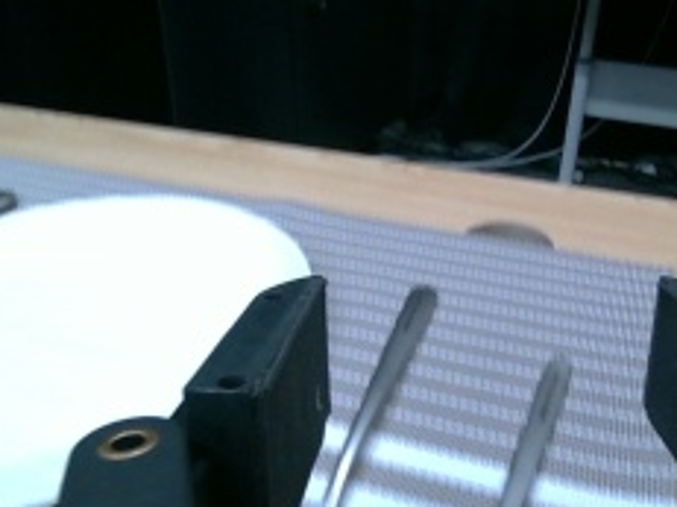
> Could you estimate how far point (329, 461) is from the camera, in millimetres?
~217 millimetres
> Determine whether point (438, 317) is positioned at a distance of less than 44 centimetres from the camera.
yes
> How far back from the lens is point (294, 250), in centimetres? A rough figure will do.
~30 centimetres
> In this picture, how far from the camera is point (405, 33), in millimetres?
~1973 millimetres
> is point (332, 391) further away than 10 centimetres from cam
yes
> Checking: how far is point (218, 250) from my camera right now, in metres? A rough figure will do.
~0.32 metres
